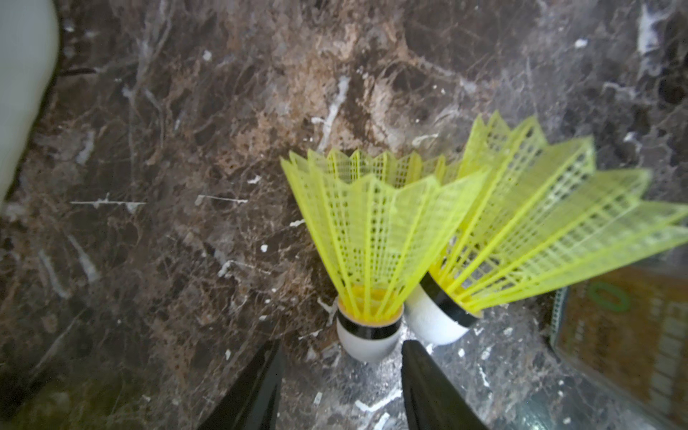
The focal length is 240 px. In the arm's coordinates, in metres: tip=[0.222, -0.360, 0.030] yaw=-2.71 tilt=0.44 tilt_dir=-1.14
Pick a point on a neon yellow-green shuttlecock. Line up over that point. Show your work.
Neon yellow-green shuttlecock: at (560, 221)
Going straight down, the gripper lands at: (340, 350)
Offset right in the image: about 0.059 m
Offset up in the image: about 0.050 m
Image right, in the arm's axes = (cos(yaw), sin(yaw)) = (cos(-2.71), sin(-2.71)) = (-0.908, -0.418)
Image up, in the arm's axes = (-sin(yaw), cos(yaw)) = (0.418, -0.908)
Move = offset right * image right + offset up * image up = 0.059 * (-0.908, -0.418) + 0.050 * (0.418, -0.908) = (-0.033, -0.070) m
New position = tip + move = (0.222, -0.360) + (-0.033, -0.070) = (0.189, -0.430) m
Length of the move = sqrt((-0.033)^2 + (-0.070)^2) = 0.077 m
Already lined up (within 0.02 m)? 0.077 >= 0.02, so no
